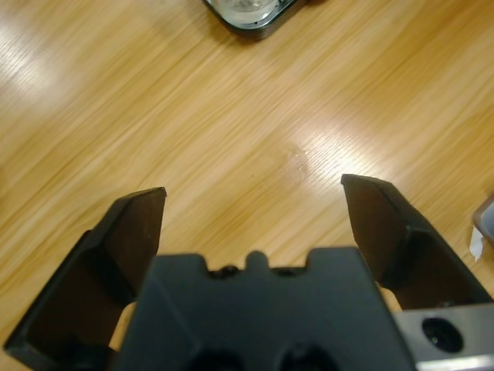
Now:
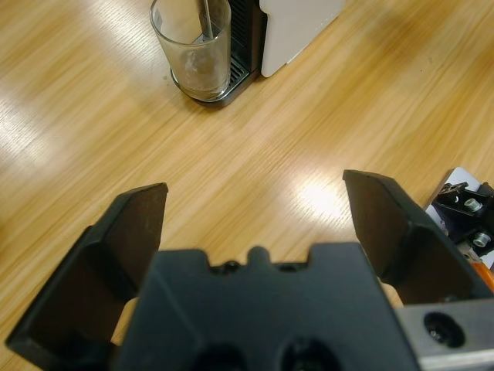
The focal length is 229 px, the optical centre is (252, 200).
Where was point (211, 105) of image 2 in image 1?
[246, 34]
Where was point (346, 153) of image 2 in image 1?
[413, 119]
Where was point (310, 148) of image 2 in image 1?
[370, 108]
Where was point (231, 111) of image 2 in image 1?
[272, 46]
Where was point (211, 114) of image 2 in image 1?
[245, 48]
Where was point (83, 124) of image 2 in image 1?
[81, 50]
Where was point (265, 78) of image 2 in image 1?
[322, 1]
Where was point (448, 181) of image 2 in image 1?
out of view
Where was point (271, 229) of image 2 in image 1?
[306, 206]
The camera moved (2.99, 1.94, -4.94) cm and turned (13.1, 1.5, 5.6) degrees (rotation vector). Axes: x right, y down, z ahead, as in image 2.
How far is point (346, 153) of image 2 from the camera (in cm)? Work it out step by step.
Match in image 1: (413, 119)
Lens distortion: small
Corrected for the turn = (413, 119) rotated by (-13.1, -1.5, -5.6) degrees = (390, 162)
Parallax in x = 390 - 346 = 44 px
Pixels from centre = 390 - 252 = 138 px
Depth = (focal length * move right - pixels from centre * move ahead) / parallax = (229 * 2.99 - 138 * (-4.94)) / 44 = (684.71 - (-681.72)) / 44 = 1366.43 / 44 = 31.1 cm
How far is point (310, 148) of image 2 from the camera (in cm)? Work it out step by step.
Match in image 1: (370, 108)
Lens distortion: small
Corrected for the turn = (370, 108) rotated by (-13.1, -1.5, -5.6) degrees = (349, 156)
Parallax in x = 349 - 310 = 39 px
Pixels from centre = 349 - 252 = 97 px
Depth = (focal length * move right - pixels from centre * move ahead) / parallax = (229 * 2.99 - 97 * (-4.94)) / 39 = (684.71 - (-479.18)) / 39 = 1163.89 / 39 = 29.8 cm
